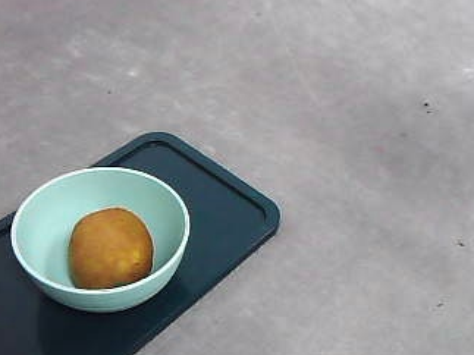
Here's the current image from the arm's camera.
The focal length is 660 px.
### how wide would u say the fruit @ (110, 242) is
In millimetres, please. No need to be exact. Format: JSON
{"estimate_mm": 59}

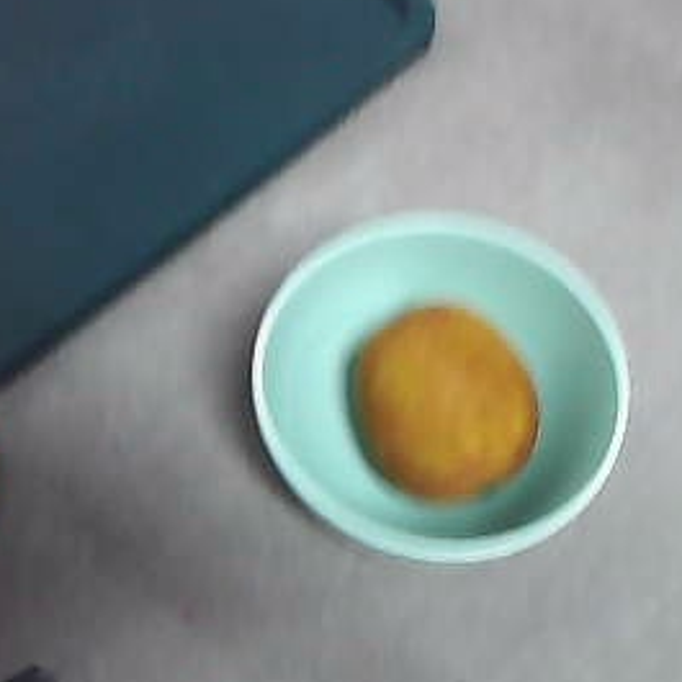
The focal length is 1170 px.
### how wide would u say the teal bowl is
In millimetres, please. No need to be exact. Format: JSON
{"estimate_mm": 125}

